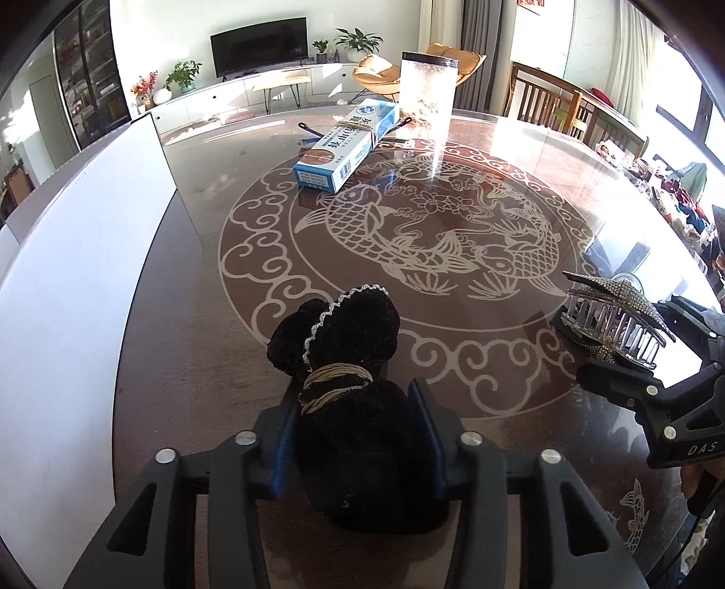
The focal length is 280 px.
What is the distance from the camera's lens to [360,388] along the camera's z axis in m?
0.09

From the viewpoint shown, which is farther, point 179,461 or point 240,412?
point 240,412

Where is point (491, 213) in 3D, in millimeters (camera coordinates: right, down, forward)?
(120, -89, 215)

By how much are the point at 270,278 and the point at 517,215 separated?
221 mm

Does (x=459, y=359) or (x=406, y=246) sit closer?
(x=459, y=359)

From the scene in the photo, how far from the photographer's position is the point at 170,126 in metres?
1.82

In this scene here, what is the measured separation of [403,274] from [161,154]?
27.6 centimetres

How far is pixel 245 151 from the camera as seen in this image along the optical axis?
292 millimetres

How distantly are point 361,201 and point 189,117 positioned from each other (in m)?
2.90

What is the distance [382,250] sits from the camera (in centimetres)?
18.3

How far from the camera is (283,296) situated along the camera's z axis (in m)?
0.16

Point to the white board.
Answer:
[68,272]

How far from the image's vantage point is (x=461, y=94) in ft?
5.94

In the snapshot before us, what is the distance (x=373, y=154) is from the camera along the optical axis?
0.27 meters

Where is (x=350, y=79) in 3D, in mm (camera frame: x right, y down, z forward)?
(-51, -2176, 1904)

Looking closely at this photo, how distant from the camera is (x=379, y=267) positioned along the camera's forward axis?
17.5 centimetres

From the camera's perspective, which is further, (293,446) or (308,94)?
(308,94)
